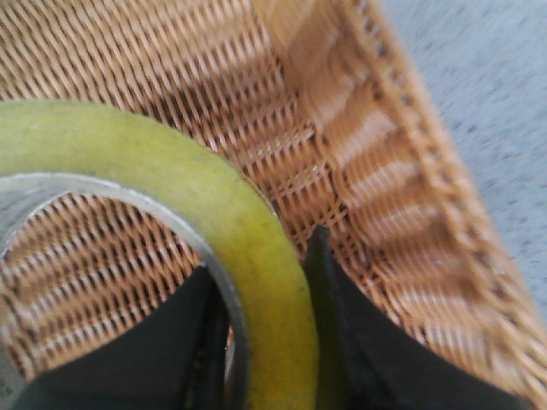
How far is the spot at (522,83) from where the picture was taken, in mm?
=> 221 mm
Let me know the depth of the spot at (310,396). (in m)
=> 0.094 m
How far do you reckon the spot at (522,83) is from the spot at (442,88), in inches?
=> 1.6 in
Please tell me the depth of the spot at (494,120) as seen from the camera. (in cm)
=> 22.0 cm
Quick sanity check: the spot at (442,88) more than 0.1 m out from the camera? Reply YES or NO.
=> YES
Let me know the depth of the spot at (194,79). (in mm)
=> 220 mm
